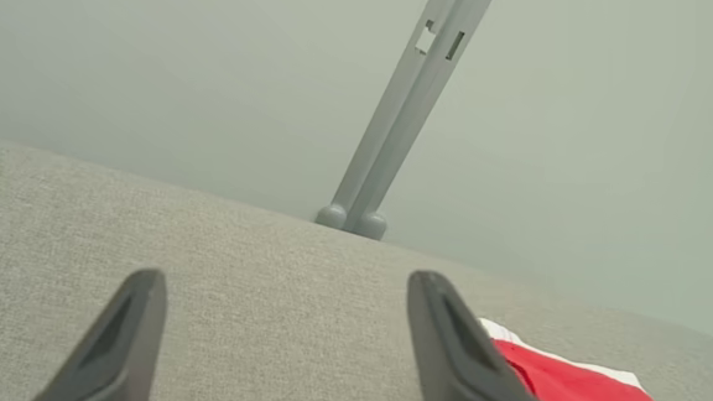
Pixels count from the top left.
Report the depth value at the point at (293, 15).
Its depth is about 656 millimetres.
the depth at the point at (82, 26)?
Roughly 606 millimetres from the viewpoint.
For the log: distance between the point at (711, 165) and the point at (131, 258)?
~827 millimetres
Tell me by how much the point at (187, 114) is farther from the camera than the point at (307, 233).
Close to 237 millimetres.
